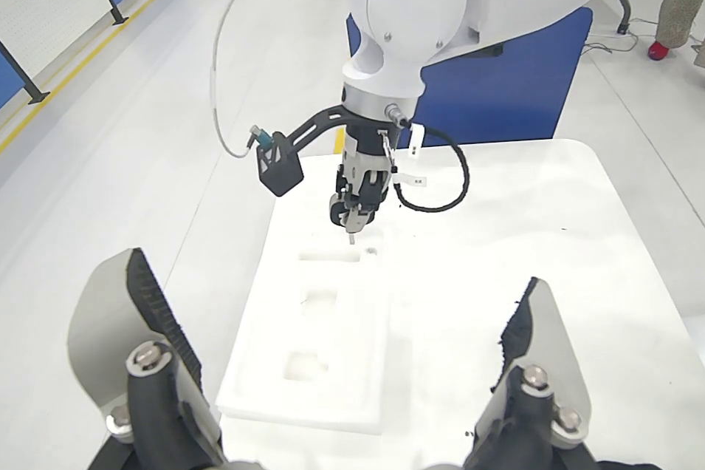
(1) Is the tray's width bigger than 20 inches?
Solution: no
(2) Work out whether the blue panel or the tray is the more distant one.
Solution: the blue panel
